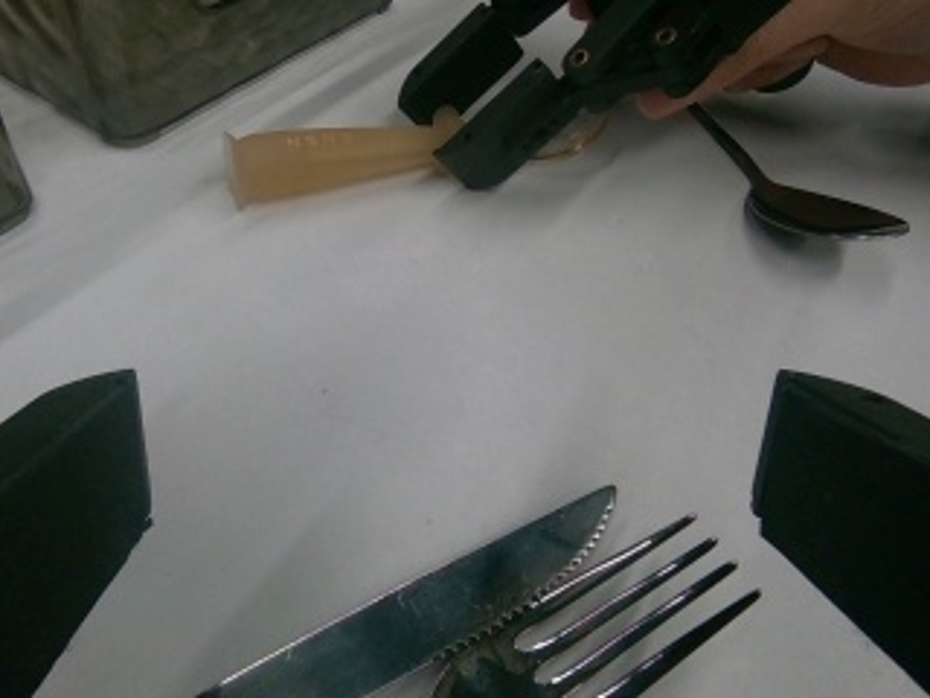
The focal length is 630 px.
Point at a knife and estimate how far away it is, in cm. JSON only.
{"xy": [454, 603], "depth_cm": 12.4}
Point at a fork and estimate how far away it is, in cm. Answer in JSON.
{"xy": [492, 670], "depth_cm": 11.6}
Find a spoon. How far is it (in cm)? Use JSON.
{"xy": [797, 210], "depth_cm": 20.2}
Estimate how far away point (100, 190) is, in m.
0.185
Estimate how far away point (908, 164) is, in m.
0.248
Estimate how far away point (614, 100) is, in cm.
18.4
